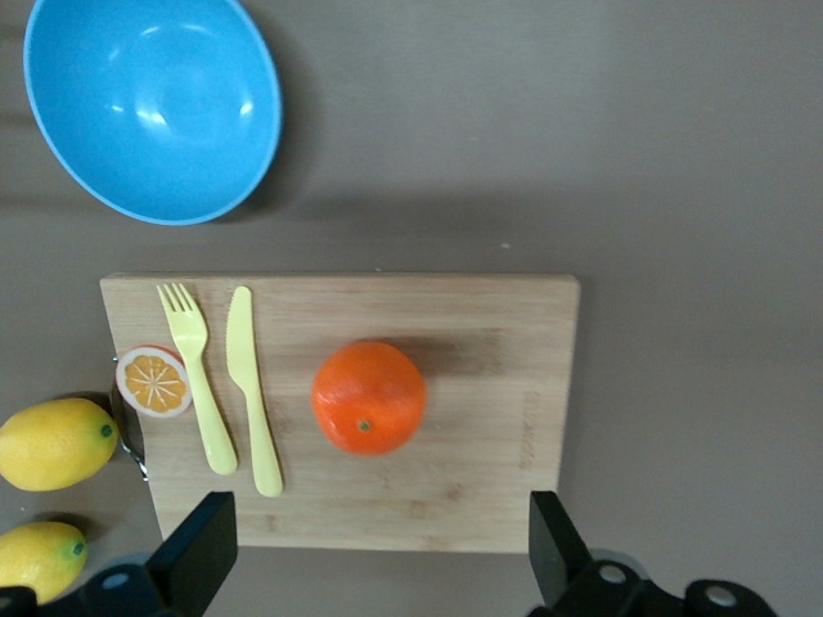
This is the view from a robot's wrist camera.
Grasp planning: width of the orange slice? Roughly is fine.
54 millimeters

Let me check the distance from the cutting board seen at (486, 337) to the pale yellow plastic knife seen at (241, 354). Roughly is fine.
174 millimeters

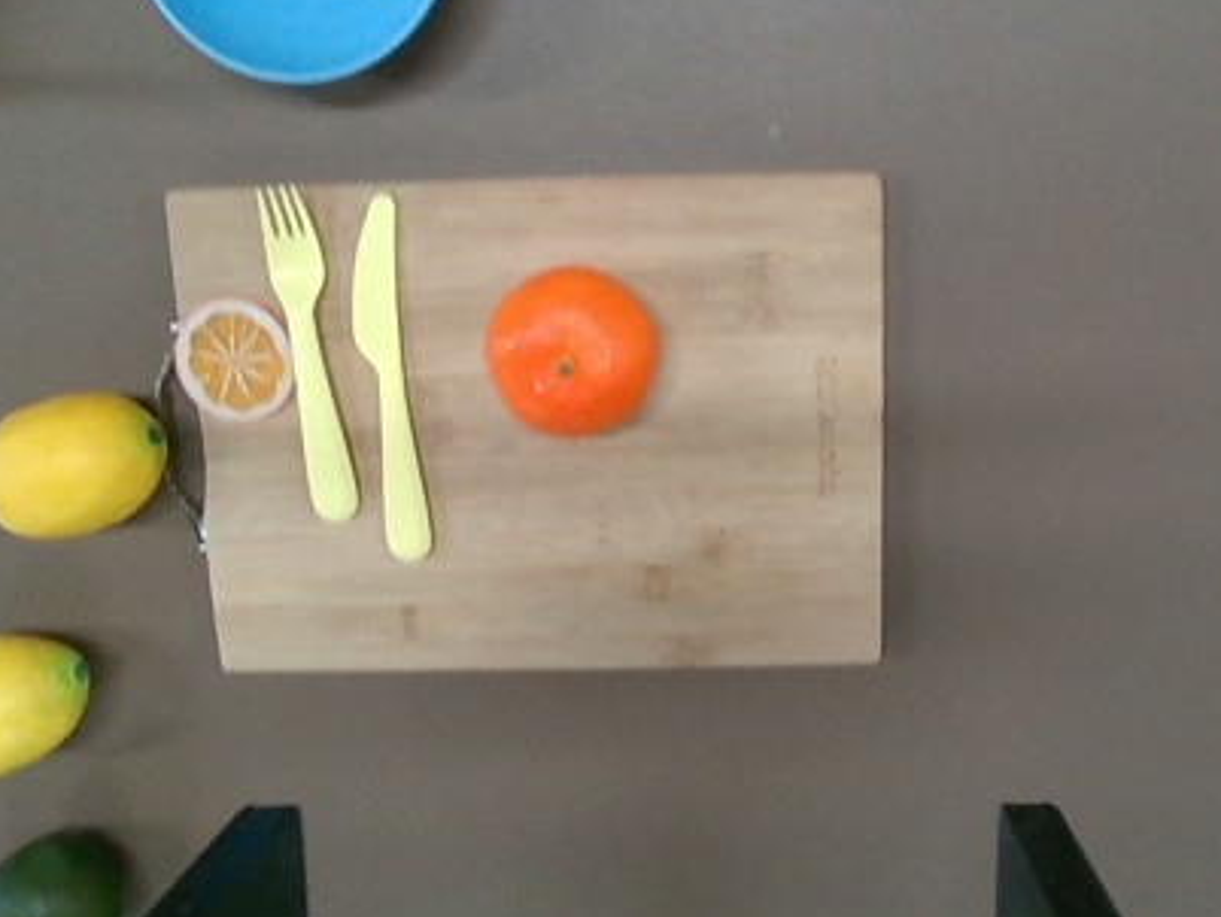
Grasp planning: width of the orange seen at (569, 341)? Roughly is fine.
73 millimeters

Let me check the distance from the pale yellow plastic knife seen at (378, 305) to the cutting board seen at (709, 532). Roughly is fine.
188 millimeters

